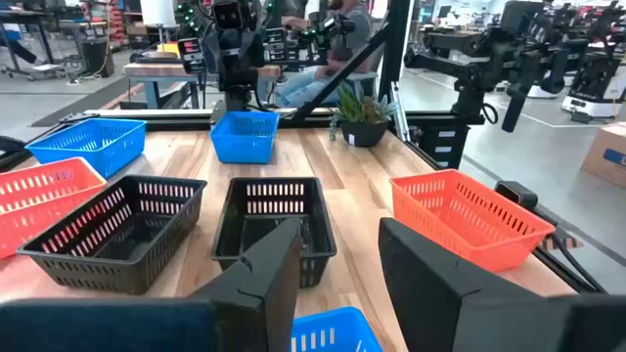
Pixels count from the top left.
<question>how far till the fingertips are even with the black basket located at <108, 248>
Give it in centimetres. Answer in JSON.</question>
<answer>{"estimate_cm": 21.0}</answer>
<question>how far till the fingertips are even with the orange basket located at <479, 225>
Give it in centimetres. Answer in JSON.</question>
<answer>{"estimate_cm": 26.9}</answer>
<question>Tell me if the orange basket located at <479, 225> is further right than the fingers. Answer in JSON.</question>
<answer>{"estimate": true}</answer>
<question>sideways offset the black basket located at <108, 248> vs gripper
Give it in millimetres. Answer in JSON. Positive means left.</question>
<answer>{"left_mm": 246}</answer>
